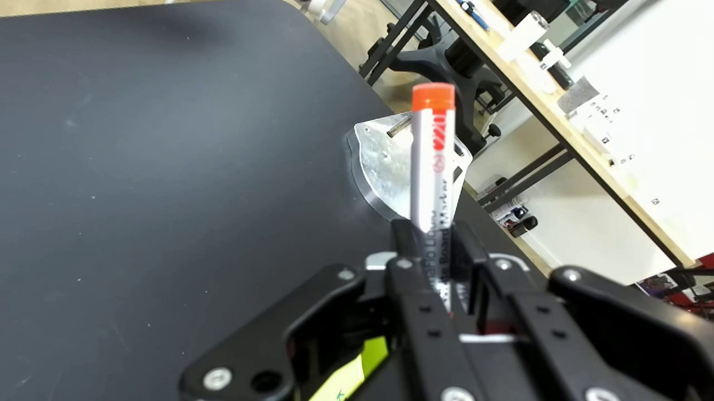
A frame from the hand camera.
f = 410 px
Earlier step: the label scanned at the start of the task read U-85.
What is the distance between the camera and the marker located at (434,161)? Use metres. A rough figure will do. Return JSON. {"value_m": 0.16}
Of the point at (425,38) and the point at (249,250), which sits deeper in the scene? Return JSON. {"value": "point at (425,38)"}
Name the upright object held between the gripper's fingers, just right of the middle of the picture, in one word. Marker
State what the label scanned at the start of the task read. It read U-85.
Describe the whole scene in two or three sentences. A black robotic gripper holds a white marker with an orange end above a dark, mostly bare tabletop. A silver metal piece sits near the table's edge. In the background there is a light wooden desk with various items on it, along with the black base of a chair on the floor.
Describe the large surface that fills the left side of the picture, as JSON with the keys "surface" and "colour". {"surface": "tabletop", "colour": "black"}
